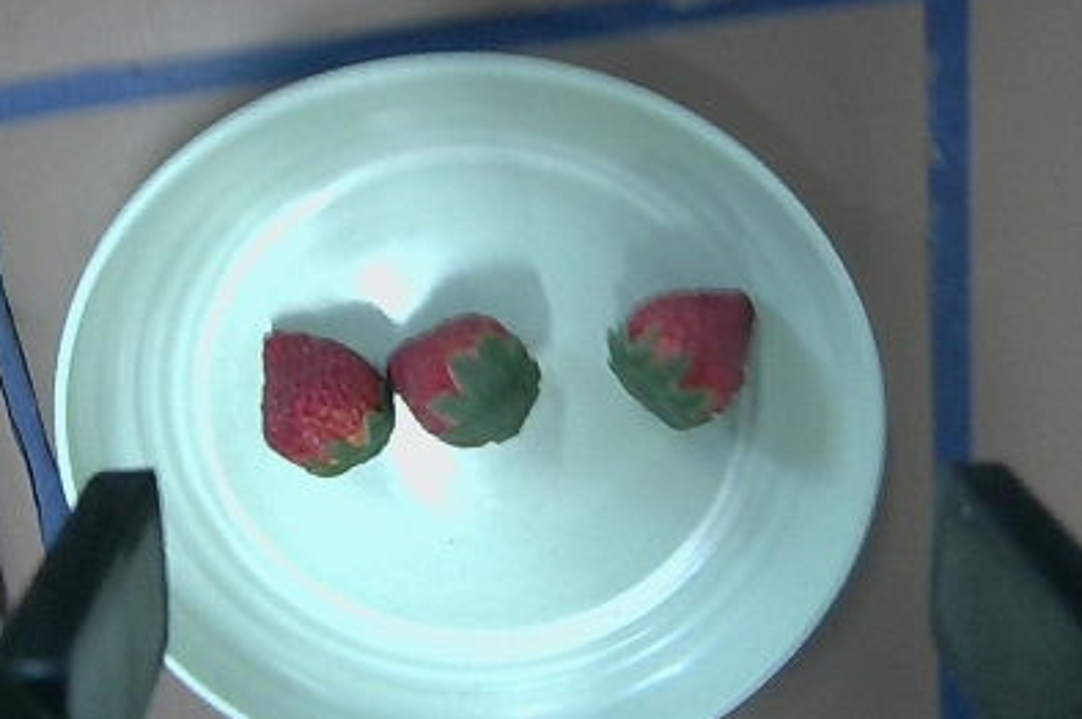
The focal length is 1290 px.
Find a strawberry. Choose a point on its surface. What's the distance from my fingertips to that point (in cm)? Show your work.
Where the fingertips would meet: pixel (545, 515), depth ≈ 15.9 cm
Strawberry: pixel (679, 352), depth ≈ 28.9 cm
Ahead = object depth − fingertip depth = 28.9 − 15.9 = 13.0 cm
Right of the fingertips ≈ 4.0 cm
Down from the fingertips ≈ -0.5 cm
Distance = √(ahead² + right² + down²) = √(13.0² + 4.0² + (-0.5)²) = 13.6 cm
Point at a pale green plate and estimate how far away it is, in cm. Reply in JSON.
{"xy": [520, 613], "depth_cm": 34.4}
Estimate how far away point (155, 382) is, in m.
0.319
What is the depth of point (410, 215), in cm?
30.7
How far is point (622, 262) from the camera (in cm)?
30.8
